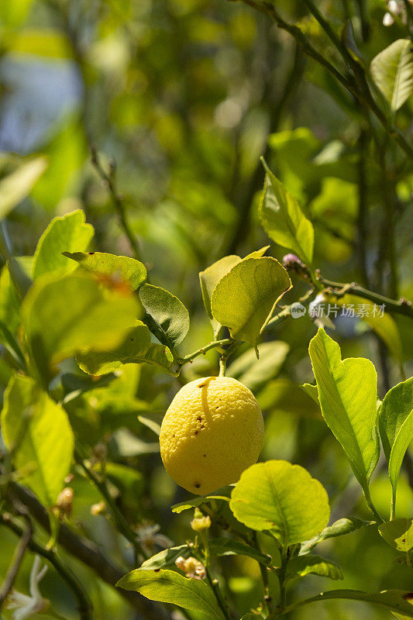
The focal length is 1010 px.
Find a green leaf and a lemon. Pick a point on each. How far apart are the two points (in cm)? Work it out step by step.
Green leaf: pixel (348, 402), depth ~ 56.5 cm
Lemon: pixel (211, 434), depth ~ 55.4 cm
Difference in the image plane ~ 7.8 cm
Depth difference = 56.5 - 55.4 = 1.1 cm
Distance = sqrt(difference in the image plane**2 + depth difference**2) = sqrt(7.8**2 + 1.1**2) = 7.9 cm
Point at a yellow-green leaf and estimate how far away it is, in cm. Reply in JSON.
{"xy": [249, 296], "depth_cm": 56.2}
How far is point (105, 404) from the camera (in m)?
0.74
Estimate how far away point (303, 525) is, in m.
0.53
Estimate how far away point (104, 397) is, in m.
0.74
